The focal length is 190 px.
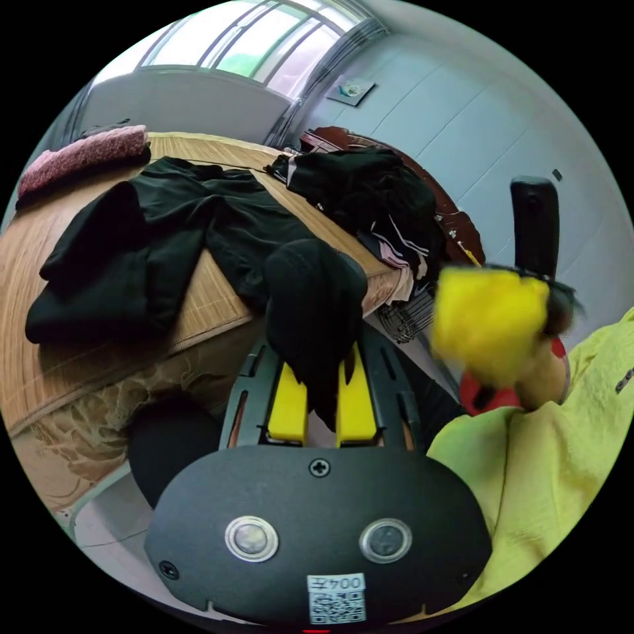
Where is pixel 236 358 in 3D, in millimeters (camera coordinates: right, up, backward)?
(-120, -53, -254)

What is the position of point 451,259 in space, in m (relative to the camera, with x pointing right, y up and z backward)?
(1.044, 0.500, -1.204)

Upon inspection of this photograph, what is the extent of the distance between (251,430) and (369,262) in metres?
0.686

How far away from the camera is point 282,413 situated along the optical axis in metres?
0.068

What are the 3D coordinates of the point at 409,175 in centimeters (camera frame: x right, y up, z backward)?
(43.0, 70.1, -66.1)

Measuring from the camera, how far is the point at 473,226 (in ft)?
3.639

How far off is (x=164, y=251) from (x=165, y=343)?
15.3 centimetres

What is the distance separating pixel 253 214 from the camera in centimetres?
36.7

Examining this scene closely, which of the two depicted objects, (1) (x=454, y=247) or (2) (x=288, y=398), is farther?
(1) (x=454, y=247)

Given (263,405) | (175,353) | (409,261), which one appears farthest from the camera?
(409,261)

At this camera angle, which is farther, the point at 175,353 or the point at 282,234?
the point at 282,234

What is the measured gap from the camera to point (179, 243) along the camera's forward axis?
24.0cm

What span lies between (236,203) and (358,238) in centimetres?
54.6

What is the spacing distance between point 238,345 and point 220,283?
0.334 ft

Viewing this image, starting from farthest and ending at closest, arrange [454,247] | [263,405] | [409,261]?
1. [454,247]
2. [409,261]
3. [263,405]

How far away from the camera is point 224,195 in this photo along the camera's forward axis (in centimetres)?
37.2

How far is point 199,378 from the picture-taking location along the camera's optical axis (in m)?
0.210

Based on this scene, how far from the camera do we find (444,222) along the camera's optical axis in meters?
1.245

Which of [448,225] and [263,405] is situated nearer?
[263,405]

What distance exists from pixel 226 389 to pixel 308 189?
0.893m

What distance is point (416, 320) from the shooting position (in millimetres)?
1496

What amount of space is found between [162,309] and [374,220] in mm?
867

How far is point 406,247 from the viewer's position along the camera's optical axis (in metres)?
0.803
